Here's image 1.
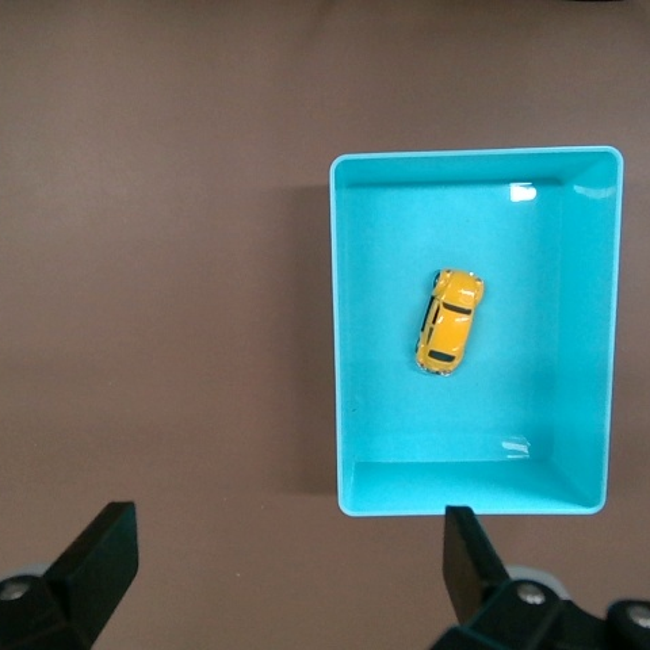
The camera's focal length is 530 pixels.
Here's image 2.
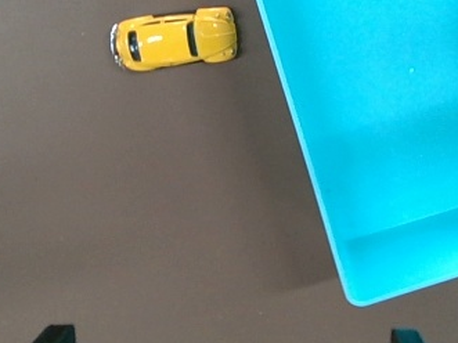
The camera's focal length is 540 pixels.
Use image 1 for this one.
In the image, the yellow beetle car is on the right.
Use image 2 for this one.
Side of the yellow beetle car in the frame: left.
